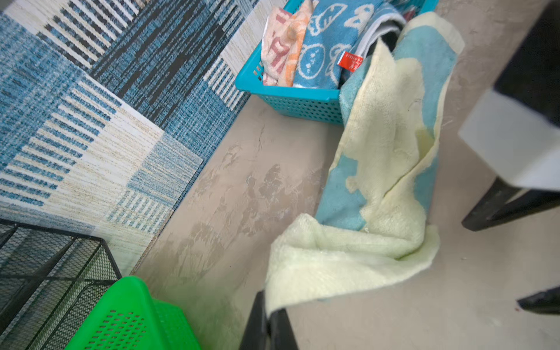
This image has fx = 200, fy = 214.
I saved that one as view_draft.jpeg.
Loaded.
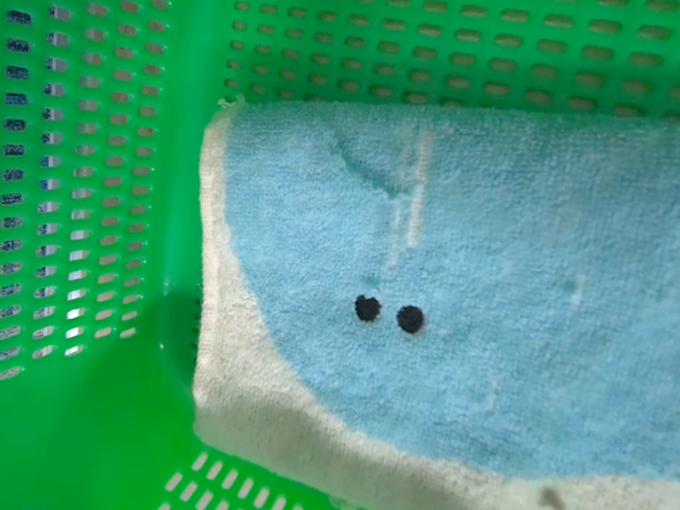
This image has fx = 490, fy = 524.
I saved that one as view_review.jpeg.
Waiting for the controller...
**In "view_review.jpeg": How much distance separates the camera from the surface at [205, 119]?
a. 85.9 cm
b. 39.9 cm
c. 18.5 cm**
c

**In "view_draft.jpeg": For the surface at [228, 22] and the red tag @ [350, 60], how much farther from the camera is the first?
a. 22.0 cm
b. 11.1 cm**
a

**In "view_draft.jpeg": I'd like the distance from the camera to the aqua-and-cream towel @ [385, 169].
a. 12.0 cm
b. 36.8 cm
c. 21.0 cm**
c

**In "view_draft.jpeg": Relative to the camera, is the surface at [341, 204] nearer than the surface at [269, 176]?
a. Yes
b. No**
a

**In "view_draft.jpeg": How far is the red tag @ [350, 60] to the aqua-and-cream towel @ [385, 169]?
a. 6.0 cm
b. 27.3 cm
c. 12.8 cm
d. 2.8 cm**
c

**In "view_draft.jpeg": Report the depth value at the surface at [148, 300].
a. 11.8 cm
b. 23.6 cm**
b

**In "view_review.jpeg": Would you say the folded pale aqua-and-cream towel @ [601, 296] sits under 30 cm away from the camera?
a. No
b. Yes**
b

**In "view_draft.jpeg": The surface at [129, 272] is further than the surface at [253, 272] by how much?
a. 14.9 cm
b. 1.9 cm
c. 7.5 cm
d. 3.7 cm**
a

